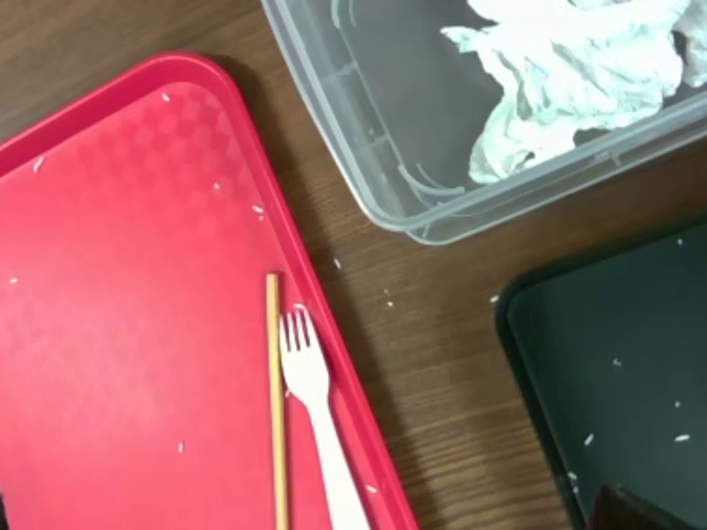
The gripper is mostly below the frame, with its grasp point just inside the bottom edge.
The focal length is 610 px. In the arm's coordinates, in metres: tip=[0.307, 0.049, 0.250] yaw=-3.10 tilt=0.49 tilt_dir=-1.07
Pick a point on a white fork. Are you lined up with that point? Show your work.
White fork: pixel (306, 374)
Spot straight below the gripper: (402, 355)
Offset right in the picture ≈ -0.054 m
Offset up in the picture ≈ -0.012 m
Picture right, in the arm's axes = (cos(yaw), sin(yaw)) = (cos(-3.10), sin(-3.10)) = (-0.999, -0.042)
Picture up, in the arm's axes = (-sin(yaw), cos(yaw)) = (0.042, -0.999)
Move = offset right · picture right + offset up · picture up = -0.054 · (-0.999, -0.042) + (-0.012) · (0.042, -0.999) = (0.053, 0.014) m
Target = tip + move = (0.307, 0.049) + (0.053, 0.014) = (0.360, 0.063) m
Length of the move = √(0.053² + 0.014²) = 0.055 m
Lined up (within 0.02 m)? 0.055 ≥ 0.02, so no
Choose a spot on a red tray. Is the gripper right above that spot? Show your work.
Red tray: pixel (73, 262)
Spot straight below the gripper: (402, 355)
Offset right in the picture ≈ -0.214 m
Offset up in the picture ≈ 0.055 m
Picture right, in the arm's axes = (cos(yaw), sin(yaw)) = (cos(-3.10), sin(-3.10)) = (-0.999, -0.042)
Picture up, in the arm's axes = (-sin(yaw), cos(yaw)) = (0.042, -0.999)
Move = offset right · picture right + offset up · picture up = -0.214 · (-0.999, -0.042) + 0.055 · (0.042, -0.999) = (0.216, -0.046) m
Target = tip + move = (0.307, 0.049) + (0.216, -0.046) = (0.523, 0.003) m
Length of the move = √(0.216² + (-0.046)²) = 0.221 m
Lined up (within 0.02 m)? 0.221 ≥ 0.02, so no
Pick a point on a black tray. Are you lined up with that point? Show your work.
Black tray: pixel (612, 318)
Spot straight below the gripper: (402, 355)
Offset right in the picture ≈ 0.111 m
Offset up in the picture ≈ 0.022 m
Picture right, in the arm's axes = (cos(yaw), sin(yaw)) = (cos(-3.10), sin(-3.10)) = (-0.999, -0.042)
Picture up, in the arm's axes = (-sin(yaw), cos(yaw)) = (0.042, -0.999)
Move = offset right · picture right + offset up · picture up = 0.111 · (-0.999, -0.042) + 0.022 · (0.042, -0.999) = (-0.110, -0.027) m
Target = tip + move = (0.307, 0.049) + (-0.110, -0.027) = (0.197, 0.022) m
Length of the move = √((-0.110)² + (-0.027)²) = 0.113 m
Lined up (within 0.02 m)? 0.113 ≥ 0.02, so no
